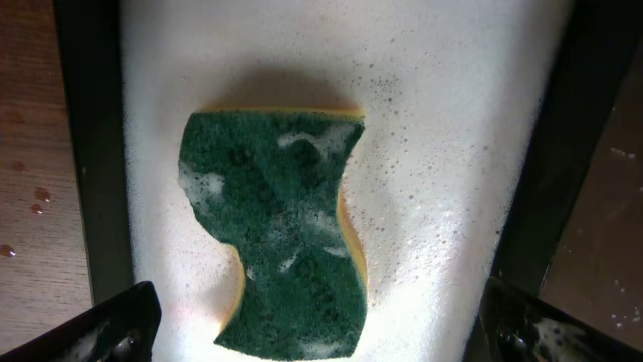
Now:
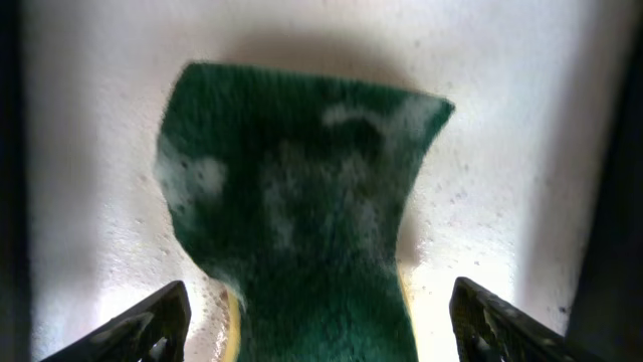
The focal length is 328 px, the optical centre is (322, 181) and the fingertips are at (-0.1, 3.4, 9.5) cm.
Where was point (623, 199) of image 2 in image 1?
[542, 157]
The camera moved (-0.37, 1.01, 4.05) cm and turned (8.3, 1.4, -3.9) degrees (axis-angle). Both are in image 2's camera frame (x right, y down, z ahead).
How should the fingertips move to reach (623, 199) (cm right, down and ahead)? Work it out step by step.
In image 1: (542, 157)
Lens distortion: small
Corrected for the turn = (542, 157) rotated by (-8.3, -1.4, 3.9) degrees = (531, 219)
Parallax in x = 531 - 623 = -92 px
Pixels from centre = 531 - 322 = 209 px
Depth = (focal length * move right - pixels from centre * move ahead) / parallax = (328 * (-0.37) - 209 * 4.05) / (-92) = (-121.36 - 846.45) / (-92) = -967.81 / (-92) = 10.5 cm
Right of the camera ≈ 9.8 cm
Down from the camera ≈ 0.6 cm
From the fingertips = (right, down, depth) - fingertips = (9.8, 0.6, 10.5) - (-0.1, 3.4, 9.5) = (9.9, -2.8, 1.0) cm
Between the fingers? no
